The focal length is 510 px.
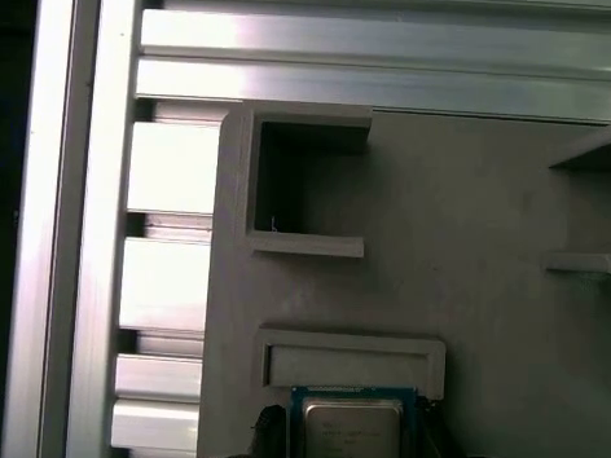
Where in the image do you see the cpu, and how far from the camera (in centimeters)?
[351,454], 14.5 centimeters

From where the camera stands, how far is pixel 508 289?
0.165m

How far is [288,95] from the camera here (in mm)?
178

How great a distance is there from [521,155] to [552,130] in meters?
0.014

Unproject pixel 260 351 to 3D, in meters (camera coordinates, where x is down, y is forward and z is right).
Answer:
(0.037, 0.157, -0.014)

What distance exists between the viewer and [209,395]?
6.66 inches

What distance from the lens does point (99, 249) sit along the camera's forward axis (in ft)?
0.590

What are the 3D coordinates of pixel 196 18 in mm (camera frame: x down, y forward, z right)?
(-75, 181, -39)

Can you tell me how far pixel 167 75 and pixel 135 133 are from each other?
0.024m

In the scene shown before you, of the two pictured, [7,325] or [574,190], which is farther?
[7,325]

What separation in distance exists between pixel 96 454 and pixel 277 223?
0.339 ft

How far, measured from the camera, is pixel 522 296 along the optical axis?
16.4 cm

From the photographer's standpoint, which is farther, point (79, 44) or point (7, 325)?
point (7, 325)

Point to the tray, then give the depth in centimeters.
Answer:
(489, 296), 16.5 centimeters

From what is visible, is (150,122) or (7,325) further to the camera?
(7,325)

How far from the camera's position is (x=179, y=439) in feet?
0.579

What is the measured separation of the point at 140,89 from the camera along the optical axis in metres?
0.182

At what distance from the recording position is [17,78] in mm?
1084

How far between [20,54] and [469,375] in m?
1.204
